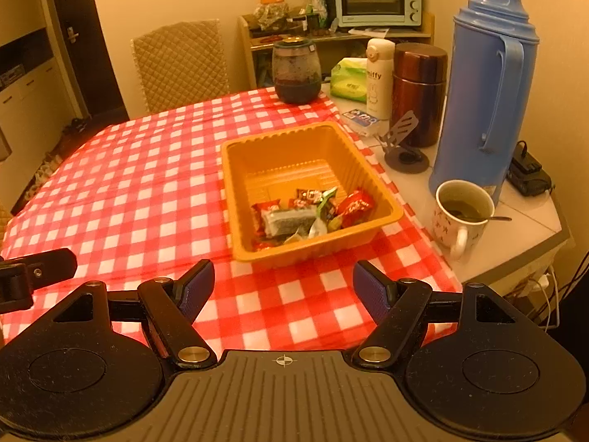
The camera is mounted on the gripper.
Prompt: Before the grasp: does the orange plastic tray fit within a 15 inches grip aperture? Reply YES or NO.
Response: YES

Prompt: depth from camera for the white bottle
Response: 23.2 inches

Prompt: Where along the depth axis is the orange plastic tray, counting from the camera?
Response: 22.4 inches

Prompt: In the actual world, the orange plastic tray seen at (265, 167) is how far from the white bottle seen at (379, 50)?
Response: 13.9 inches

